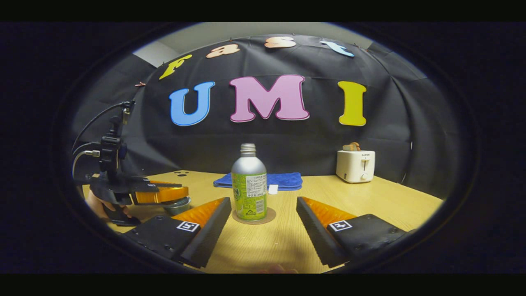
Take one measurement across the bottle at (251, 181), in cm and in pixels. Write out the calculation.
Real span: about 6.6 cm
Opposite edges: (232, 183), (266, 181)
Span in pixels = sqrt((266 - 232)^2 + (183 - 181)^2) = 34 px
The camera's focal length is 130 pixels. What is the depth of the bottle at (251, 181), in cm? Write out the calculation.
Distance = focal length * real span / span in pixels = 130 * 6.6 / 34 = 25.2 cm
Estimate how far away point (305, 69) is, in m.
0.50
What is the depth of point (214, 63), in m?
0.55
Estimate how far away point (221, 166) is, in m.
0.67
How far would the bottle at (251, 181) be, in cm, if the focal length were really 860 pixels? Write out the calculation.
Distance = focal length * real span / span in pixels = 860 * 6.6 / 34 = 166.9 cm
